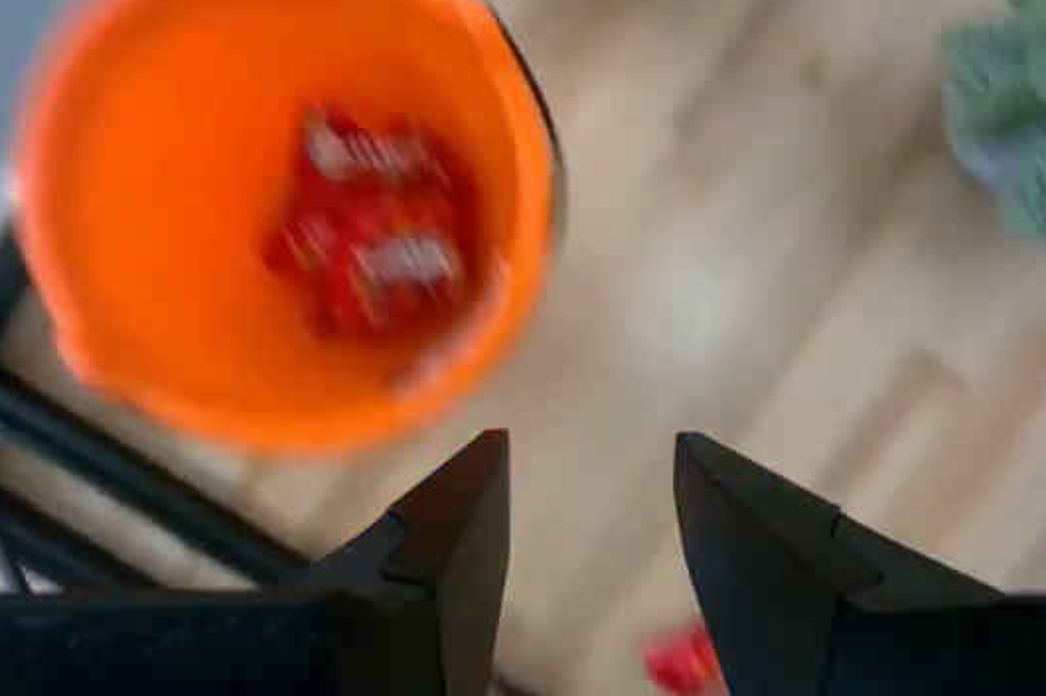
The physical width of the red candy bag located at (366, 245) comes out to 8.2 cm.
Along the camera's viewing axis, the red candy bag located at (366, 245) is 28.1 cm out.
